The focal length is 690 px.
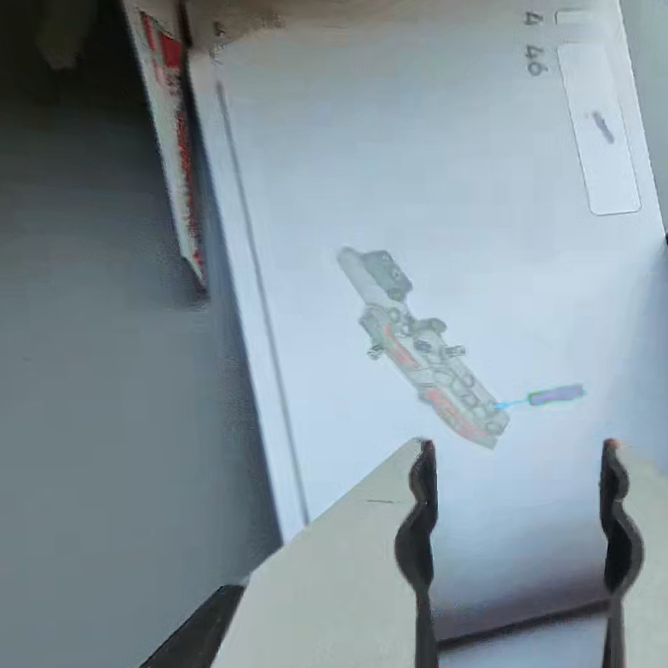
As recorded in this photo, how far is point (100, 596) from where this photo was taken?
0.196m

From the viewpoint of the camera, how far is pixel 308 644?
0.267 ft

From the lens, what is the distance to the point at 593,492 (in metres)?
0.168

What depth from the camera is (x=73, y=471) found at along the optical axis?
0.678 feet

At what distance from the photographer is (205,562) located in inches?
7.73

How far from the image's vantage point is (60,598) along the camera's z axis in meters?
0.197

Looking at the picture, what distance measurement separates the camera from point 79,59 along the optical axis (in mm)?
240
